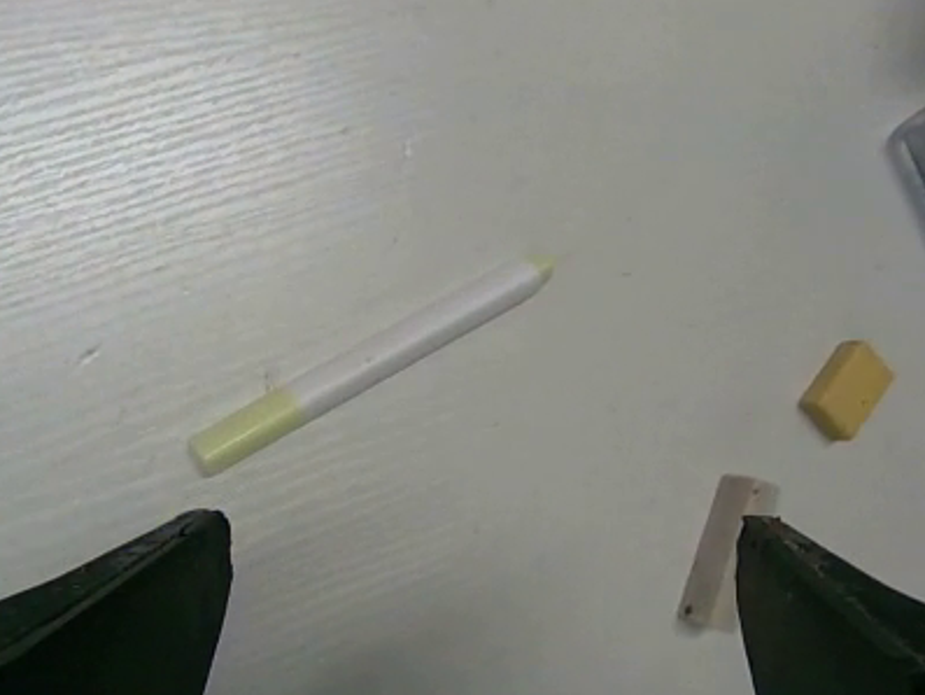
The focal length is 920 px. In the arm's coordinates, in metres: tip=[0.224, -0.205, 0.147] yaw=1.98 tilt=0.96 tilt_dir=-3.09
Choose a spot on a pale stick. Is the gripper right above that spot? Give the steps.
Pale stick: at (378, 362)
Spot straight below the gripper: (295, 481)
Offset right in the picture ≈ 0.024 m
Offset up in the picture ≈ 0.035 m
Picture right, in the arm's axes = (cos(yaw), sin(yaw)) = (cos(1.98), sin(1.98)) = (-0.398, 0.917)
Picture up, in the arm's axes = (-sin(yaw), cos(yaw)) = (-0.917, -0.398)
Move = offset right × picture right + offset up × picture up = 0.024 × (-0.398, 0.917) + 0.035 × (-0.917, -0.398) = (-0.042, 0.008) m
New position = tip + move = (0.224, -0.205) + (-0.042, 0.008) = (0.182, -0.197) m
Distance to move = √((-0.042)² + 0.008²) = 0.043 m
Lined up (within 0.02 m)? 0.043 ≥ 0.02, so no
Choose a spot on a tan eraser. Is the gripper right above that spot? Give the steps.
Tan eraser: at (849, 390)
Spot straight below the gripper: (295, 481)
Offset right in the picture ≈ 0.204 m
Offset up in the picture ≈ 0.029 m
Picture right, in the arm's axes = (cos(yaw), sin(yaw)) = (cos(1.98), sin(1.98)) = (-0.398, 0.917)
Picture up, in the arm's axes = (-sin(yaw), cos(yaw)) = (-0.917, -0.398)
Move = offset right × picture right + offset up × picture up = 0.204 × (-0.398, 0.917) + 0.029 × (-0.917, -0.398) = (-0.108, 0.176) m
New position = tip + move = (0.224, -0.205) + (-0.108, 0.176) = (0.116, -0.029) m
Distance to move = √((-0.108)² + 0.176²) = 0.206 m
Lined up (within 0.02 m)? 0.206 ≥ 0.02, so no
